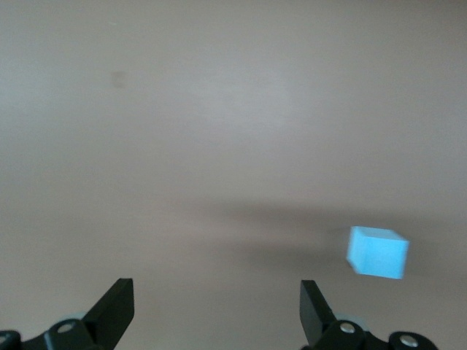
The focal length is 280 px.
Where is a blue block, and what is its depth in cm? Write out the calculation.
Position in the image: (376, 253)
Edges: (374, 275), (381, 228)
Size in the image = √((381 − 374)² + (275 − 228)²) = 48 px
True size ≈ 7.7 cm
Depth = focal length × true size ÷ size in the image = 280 × 7.7 ÷ 48 = 44.9 cm
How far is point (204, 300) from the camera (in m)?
0.525
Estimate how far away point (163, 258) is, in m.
0.524
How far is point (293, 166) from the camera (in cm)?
47.7
